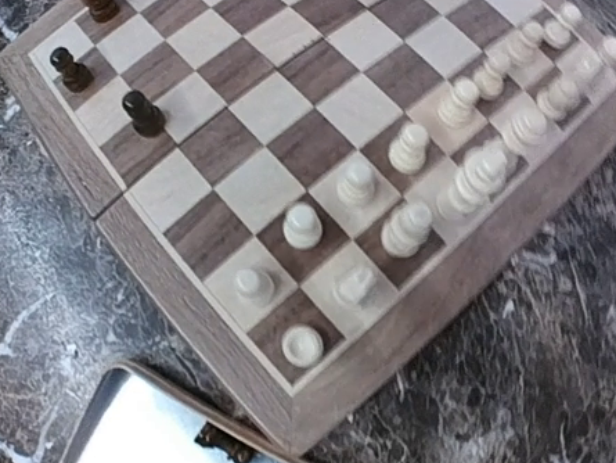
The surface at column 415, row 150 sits 19.4 cm from the camera.
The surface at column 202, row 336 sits 19.8 cm from the camera.
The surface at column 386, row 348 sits 19.5 cm from the camera.
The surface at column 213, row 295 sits 20.2 cm from the camera.
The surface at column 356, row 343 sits 19.6 cm from the camera.
